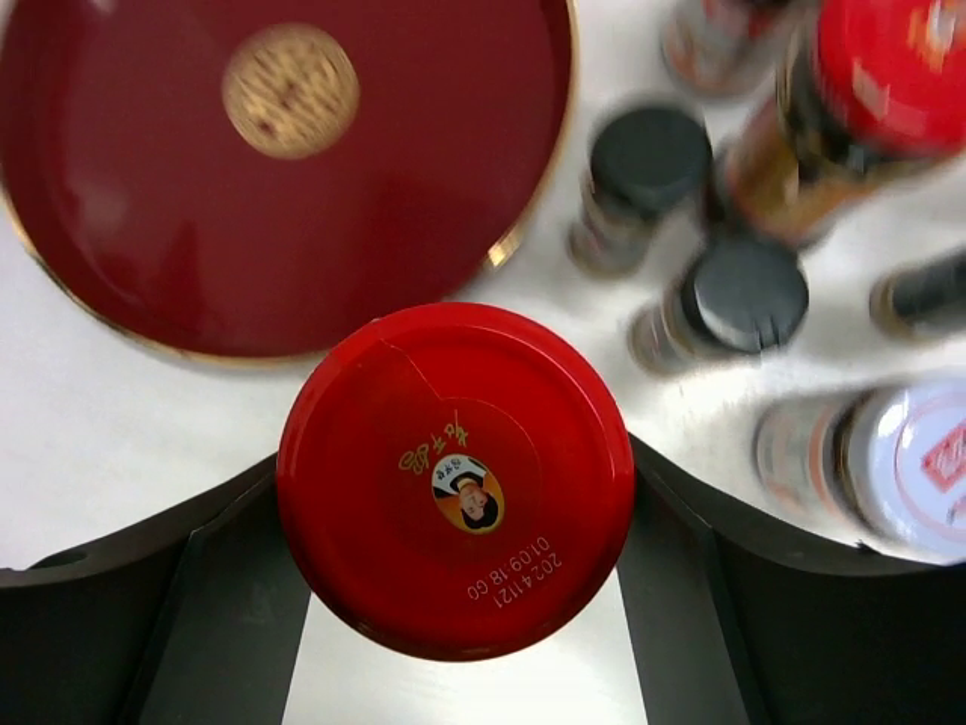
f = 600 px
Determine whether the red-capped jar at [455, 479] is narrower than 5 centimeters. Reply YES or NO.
NO
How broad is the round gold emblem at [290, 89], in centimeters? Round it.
7 centimeters
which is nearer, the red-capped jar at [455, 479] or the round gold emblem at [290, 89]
The red-capped jar
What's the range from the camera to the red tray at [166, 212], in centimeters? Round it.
31 centimeters
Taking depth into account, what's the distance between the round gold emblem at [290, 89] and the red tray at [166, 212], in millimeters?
93 millimeters
